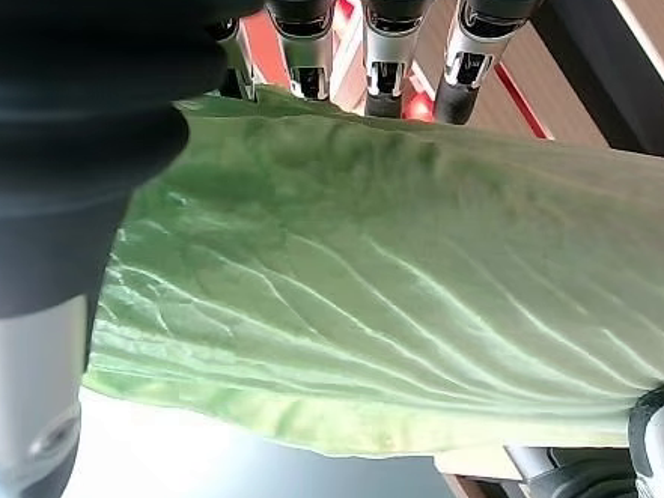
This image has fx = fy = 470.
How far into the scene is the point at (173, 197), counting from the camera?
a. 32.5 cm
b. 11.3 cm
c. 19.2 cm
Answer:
b. 11.3 cm
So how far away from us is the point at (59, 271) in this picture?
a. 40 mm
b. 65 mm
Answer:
b. 65 mm
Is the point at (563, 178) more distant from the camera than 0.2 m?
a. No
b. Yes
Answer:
a. No
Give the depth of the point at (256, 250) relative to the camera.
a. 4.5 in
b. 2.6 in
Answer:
a. 4.5 in
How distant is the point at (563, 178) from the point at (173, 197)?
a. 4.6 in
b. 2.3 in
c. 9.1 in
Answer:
a. 4.6 in
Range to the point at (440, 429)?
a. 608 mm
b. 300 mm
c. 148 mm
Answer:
c. 148 mm
